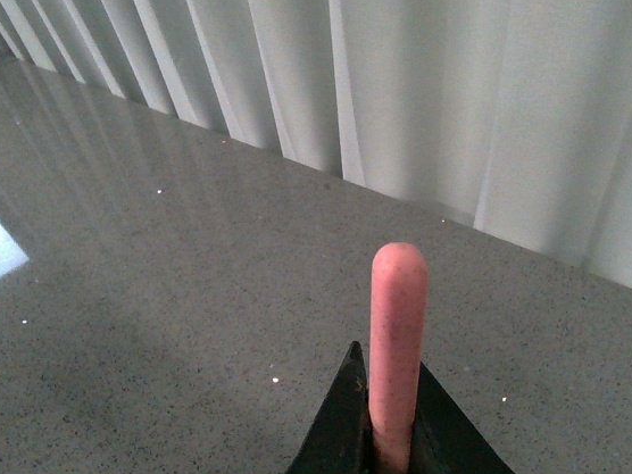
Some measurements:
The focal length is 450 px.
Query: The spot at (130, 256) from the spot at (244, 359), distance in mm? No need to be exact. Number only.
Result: 251
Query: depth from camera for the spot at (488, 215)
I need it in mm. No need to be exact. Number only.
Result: 529
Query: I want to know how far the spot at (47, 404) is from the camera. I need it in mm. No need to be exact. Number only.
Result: 437
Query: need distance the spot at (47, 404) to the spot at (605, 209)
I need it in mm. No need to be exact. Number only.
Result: 593
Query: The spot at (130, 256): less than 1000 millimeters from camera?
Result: yes
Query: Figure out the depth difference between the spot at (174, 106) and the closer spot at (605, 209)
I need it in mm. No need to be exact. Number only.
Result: 416
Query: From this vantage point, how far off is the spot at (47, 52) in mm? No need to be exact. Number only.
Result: 1116
